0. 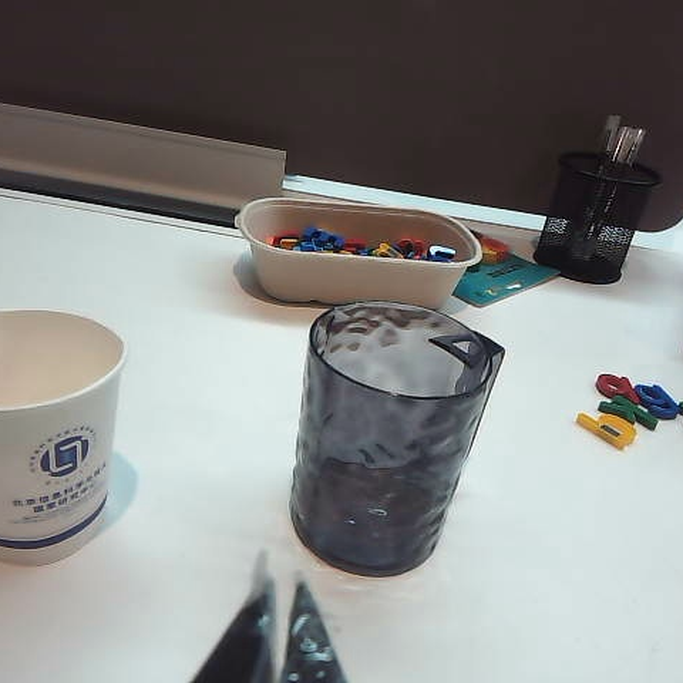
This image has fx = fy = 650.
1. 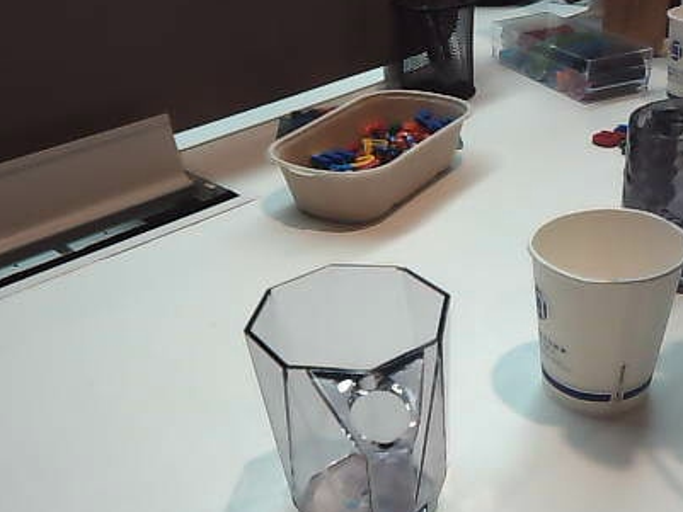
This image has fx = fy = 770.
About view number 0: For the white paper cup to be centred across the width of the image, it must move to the right.
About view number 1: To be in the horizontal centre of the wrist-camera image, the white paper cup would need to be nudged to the left.
